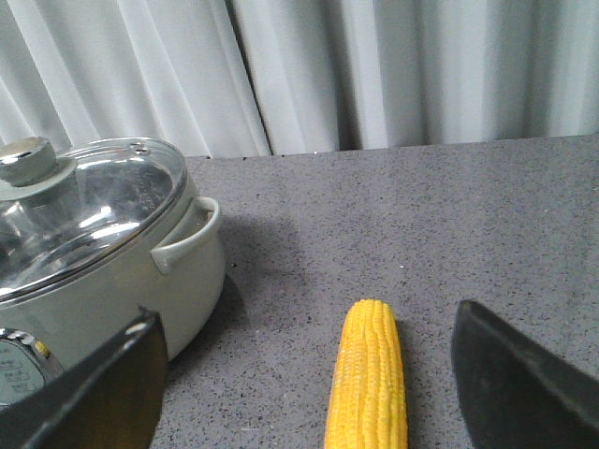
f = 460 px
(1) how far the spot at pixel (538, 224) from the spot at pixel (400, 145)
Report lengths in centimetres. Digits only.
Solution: 25.4
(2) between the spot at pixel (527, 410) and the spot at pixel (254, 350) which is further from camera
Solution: spot at pixel (254, 350)
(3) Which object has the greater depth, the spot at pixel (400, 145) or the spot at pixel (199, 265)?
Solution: spot at pixel (400, 145)
